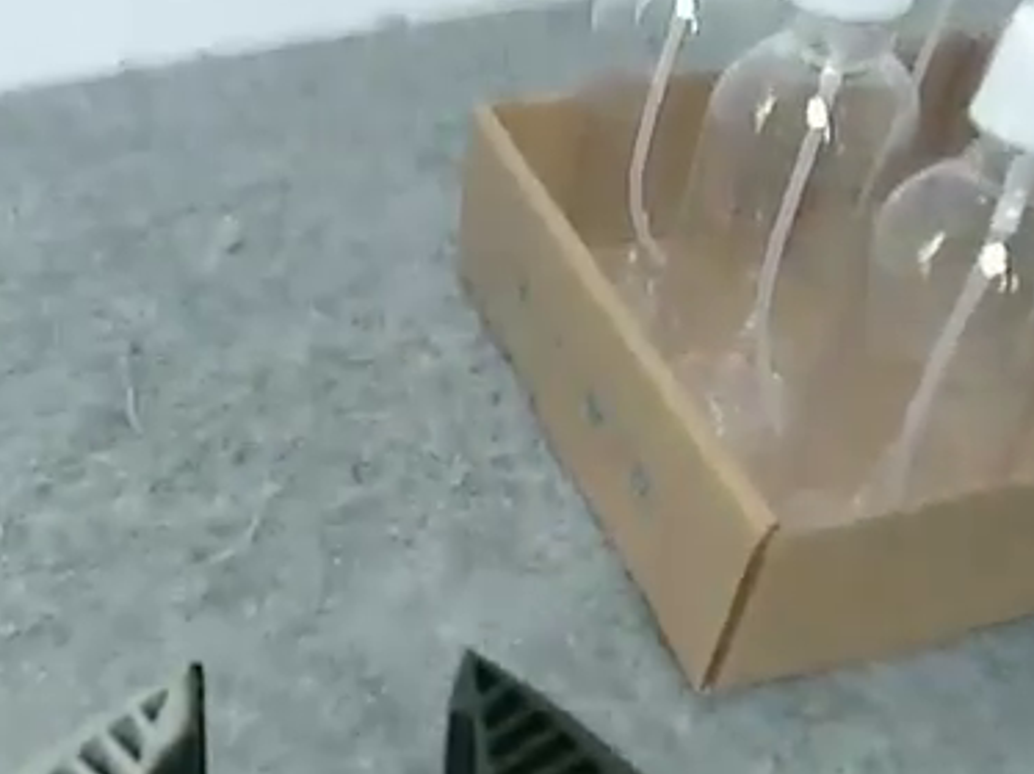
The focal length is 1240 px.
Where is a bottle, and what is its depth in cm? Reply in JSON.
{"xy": [808, 123], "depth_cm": 25.8}
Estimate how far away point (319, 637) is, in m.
0.290
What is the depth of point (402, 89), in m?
0.468
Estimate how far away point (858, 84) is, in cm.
25.0
